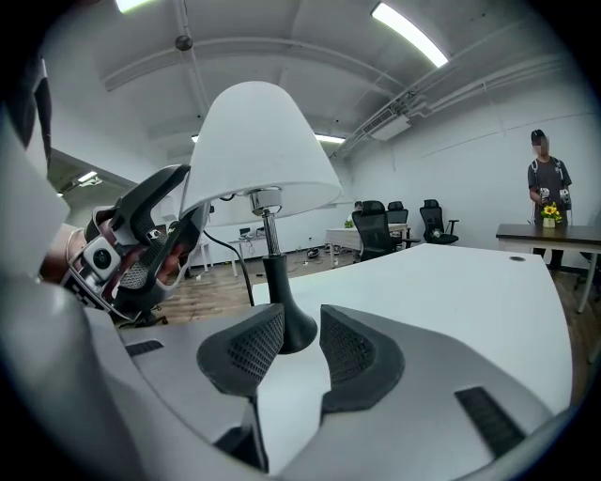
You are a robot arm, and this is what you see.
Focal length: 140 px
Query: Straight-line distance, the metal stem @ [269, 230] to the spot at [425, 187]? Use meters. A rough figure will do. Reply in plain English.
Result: Around 3.6 metres.
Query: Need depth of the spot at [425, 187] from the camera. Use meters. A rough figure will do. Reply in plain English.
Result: Somewhere near 2.4 metres.
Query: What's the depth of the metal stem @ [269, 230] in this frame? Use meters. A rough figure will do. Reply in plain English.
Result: Somewhere near 0.2 metres.
